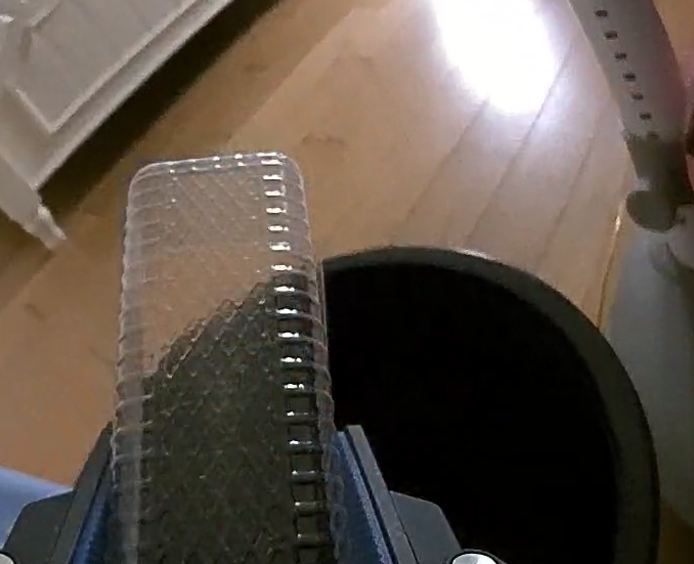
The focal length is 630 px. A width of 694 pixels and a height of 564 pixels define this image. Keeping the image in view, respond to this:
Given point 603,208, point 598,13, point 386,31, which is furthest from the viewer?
point 386,31

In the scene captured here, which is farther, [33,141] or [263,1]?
[263,1]

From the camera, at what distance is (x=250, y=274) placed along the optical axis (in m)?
0.122

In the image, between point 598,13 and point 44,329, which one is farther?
point 44,329

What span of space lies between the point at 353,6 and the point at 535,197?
3.539 ft

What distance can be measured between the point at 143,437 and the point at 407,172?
1069 millimetres

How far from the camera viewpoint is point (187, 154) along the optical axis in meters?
1.555

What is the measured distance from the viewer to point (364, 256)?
0.333m

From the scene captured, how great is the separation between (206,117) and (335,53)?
1.283 ft

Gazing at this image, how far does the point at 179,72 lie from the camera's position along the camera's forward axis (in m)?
1.979

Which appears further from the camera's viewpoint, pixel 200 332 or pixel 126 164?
pixel 126 164

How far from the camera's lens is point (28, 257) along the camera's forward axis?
1.579 meters

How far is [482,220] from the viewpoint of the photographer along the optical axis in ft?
3.217

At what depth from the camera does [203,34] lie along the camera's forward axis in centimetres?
212.5

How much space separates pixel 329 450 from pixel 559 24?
54.77 inches

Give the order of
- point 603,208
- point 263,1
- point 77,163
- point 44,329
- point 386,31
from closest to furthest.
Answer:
point 603,208
point 44,329
point 386,31
point 77,163
point 263,1

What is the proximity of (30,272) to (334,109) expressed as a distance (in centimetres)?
88.4

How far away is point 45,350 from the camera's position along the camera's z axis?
4.093 feet

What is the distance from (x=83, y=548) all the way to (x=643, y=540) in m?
0.183

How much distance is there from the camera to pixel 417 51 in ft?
4.695

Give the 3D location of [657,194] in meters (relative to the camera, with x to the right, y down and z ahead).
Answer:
(0.277, -0.076, 0.510)

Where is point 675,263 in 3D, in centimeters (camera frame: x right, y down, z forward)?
(35.2, -2.1, 61.2)

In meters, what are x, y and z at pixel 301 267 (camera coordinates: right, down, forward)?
(-0.009, -0.003, 0.124)
